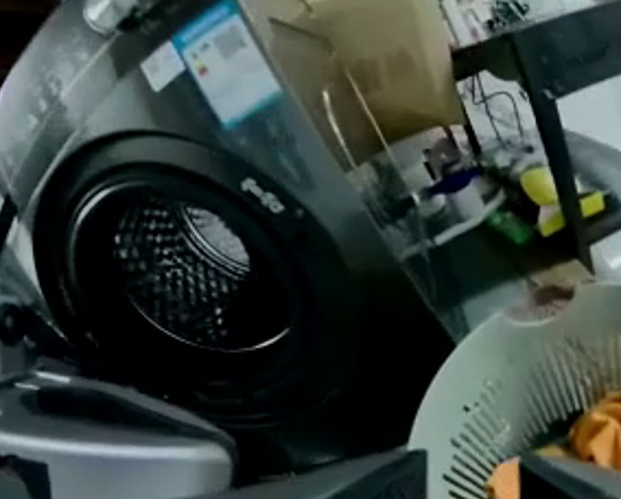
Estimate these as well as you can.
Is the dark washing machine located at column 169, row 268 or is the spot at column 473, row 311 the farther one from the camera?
The dark washing machine located at column 169, row 268 is more distant.

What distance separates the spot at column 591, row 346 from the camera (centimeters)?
The camera is 27.7 cm from the spot at column 591, row 346.

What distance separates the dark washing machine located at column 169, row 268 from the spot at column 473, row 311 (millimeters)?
My estimate is 752 mm.

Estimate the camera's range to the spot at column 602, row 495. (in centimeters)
That's 4.2 cm.

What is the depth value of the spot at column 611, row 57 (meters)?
Somewhere near 0.405 m.

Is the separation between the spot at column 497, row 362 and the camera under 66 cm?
Yep.

